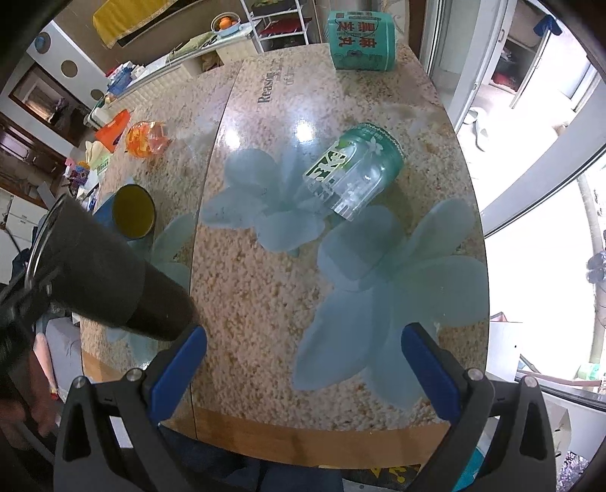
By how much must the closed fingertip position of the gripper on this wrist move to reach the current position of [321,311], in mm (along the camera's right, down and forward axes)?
(14, 13, 81)

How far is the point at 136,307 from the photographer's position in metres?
0.14

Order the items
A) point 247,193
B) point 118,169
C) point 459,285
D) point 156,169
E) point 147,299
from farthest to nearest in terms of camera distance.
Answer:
point 118,169 > point 156,169 > point 247,193 > point 459,285 > point 147,299

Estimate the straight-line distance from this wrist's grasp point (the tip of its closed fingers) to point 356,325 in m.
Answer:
0.09

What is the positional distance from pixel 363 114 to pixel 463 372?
288 mm

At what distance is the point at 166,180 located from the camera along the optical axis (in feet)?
0.94

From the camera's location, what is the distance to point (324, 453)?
17.8cm

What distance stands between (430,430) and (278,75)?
522 millimetres

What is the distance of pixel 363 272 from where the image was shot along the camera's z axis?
0.21 meters

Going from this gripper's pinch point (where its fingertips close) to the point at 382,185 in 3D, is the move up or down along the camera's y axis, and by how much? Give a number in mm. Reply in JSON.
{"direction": "up", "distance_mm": 97}

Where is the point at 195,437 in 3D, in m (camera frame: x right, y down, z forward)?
(-0.138, 0.228, 0.204)

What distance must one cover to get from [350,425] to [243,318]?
0.505 ft

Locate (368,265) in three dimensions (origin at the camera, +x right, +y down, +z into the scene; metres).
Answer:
(0.059, 0.007, 0.211)

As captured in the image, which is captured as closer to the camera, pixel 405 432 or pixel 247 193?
pixel 405 432

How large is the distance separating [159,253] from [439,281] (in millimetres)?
325

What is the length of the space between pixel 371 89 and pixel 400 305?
28.5 centimetres

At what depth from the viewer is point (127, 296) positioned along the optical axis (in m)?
0.13

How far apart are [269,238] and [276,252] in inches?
0.65

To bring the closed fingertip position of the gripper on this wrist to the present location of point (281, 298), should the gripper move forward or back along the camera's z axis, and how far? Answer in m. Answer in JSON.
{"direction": "forward", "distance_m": 0.090}

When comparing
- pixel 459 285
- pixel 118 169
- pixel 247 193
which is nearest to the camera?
pixel 459 285

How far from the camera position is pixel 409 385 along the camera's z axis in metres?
0.18

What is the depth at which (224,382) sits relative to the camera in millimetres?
213

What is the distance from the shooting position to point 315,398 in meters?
0.19

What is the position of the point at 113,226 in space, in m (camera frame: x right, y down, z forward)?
(-0.233, -0.038, 0.210)

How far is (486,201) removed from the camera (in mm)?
900

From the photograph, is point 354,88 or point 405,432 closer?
point 405,432

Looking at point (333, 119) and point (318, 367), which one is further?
point (333, 119)
